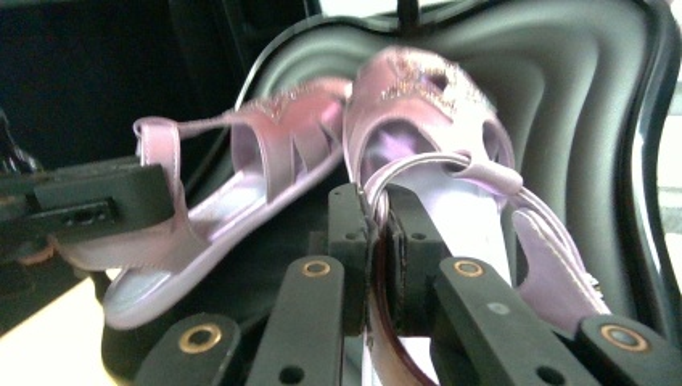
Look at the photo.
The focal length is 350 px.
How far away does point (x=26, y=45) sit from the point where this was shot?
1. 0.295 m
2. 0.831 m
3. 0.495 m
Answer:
2
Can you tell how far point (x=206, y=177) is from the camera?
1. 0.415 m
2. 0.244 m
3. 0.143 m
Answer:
2
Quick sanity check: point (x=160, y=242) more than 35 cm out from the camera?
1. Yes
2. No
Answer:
2
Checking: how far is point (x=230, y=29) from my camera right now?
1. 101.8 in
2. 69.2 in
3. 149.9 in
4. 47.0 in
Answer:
4
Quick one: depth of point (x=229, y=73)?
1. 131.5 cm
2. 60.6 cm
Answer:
1
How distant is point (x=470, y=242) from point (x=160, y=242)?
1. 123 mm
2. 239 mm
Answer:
1
